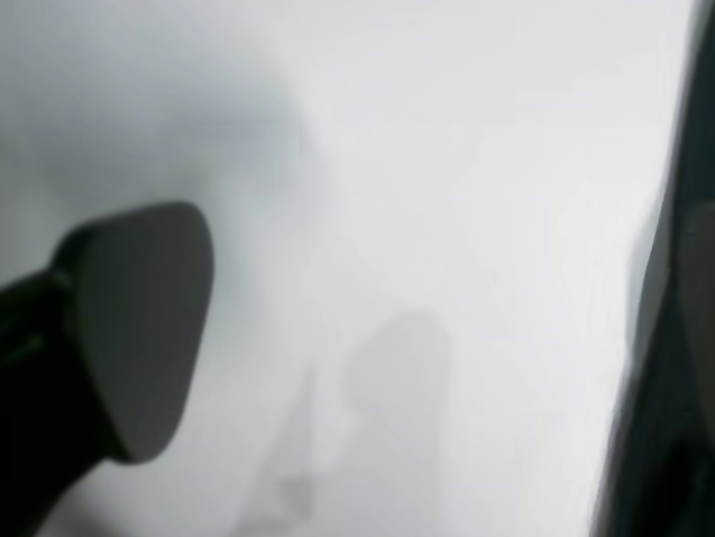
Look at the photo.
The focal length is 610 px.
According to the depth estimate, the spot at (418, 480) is 21 centimeters from the camera.
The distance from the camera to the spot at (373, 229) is 22 centimeters.
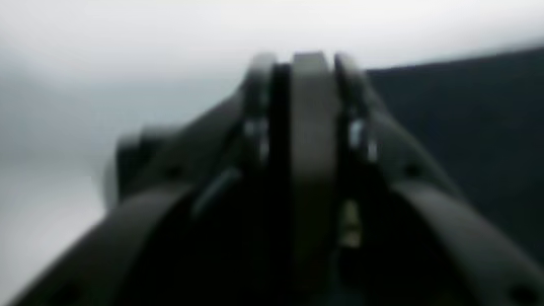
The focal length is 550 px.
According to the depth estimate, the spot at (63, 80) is 22 centimeters from the camera.
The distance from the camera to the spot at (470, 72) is 22 centimeters.
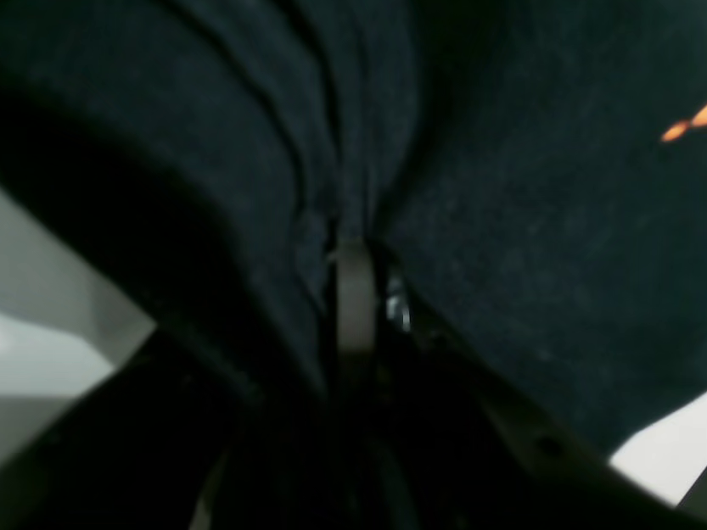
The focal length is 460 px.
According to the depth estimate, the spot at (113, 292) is 9 centimeters from the camera.
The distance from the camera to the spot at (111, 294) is 10 centimeters.
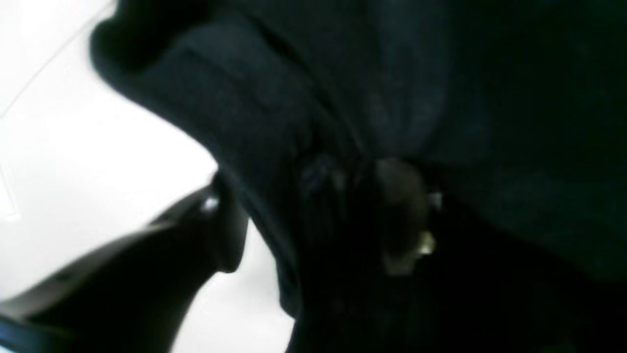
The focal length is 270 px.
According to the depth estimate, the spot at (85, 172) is 17 centimeters from the camera.
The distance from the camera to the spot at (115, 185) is 17 centimeters.
